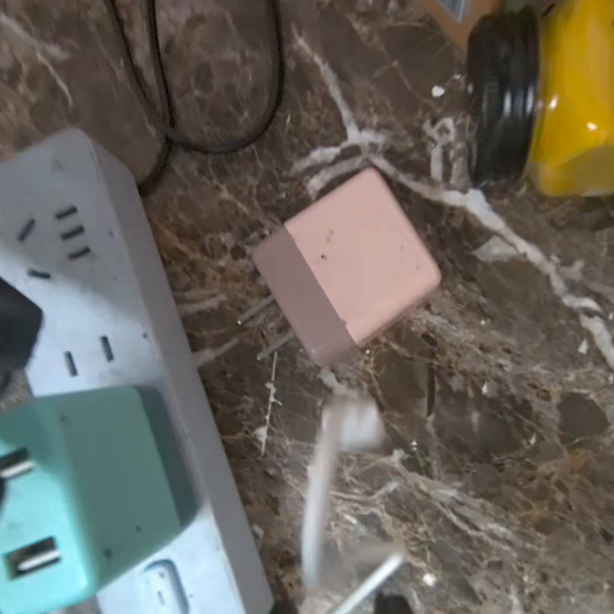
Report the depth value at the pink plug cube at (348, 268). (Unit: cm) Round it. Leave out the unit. 14
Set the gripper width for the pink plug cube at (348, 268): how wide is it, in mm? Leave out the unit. 45
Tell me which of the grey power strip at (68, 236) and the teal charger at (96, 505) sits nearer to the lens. teal charger
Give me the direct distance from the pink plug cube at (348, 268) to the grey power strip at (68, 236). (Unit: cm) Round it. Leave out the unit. 9
